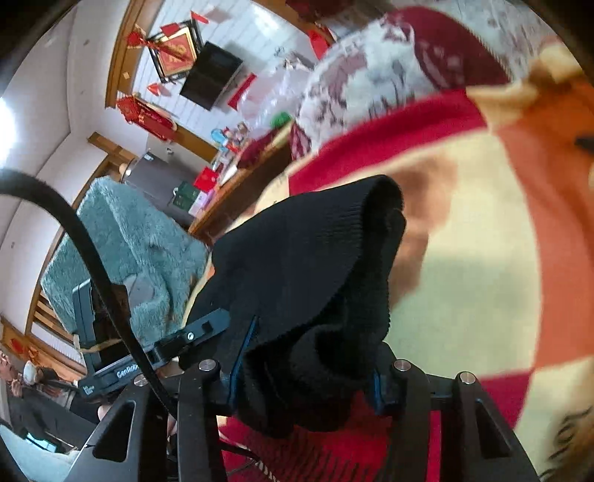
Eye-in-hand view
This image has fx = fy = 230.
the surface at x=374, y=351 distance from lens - 8.4 cm
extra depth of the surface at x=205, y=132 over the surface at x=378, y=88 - 190.5 cm
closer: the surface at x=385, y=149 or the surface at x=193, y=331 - the surface at x=193, y=331
